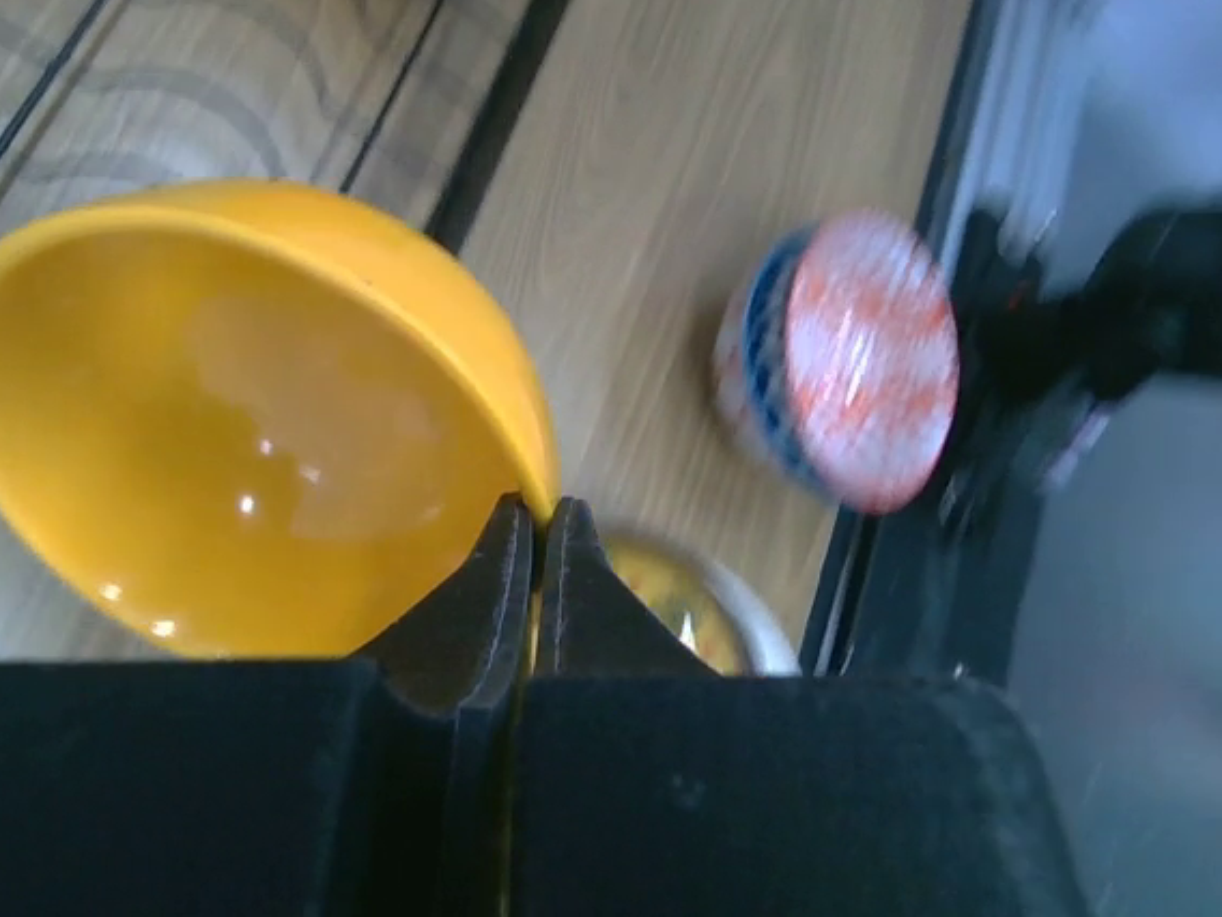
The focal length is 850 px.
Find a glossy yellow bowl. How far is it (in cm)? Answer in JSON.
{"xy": [242, 401], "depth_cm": 17.4}
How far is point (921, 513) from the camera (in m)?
0.458
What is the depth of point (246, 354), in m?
0.168
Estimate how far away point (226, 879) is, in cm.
2.9
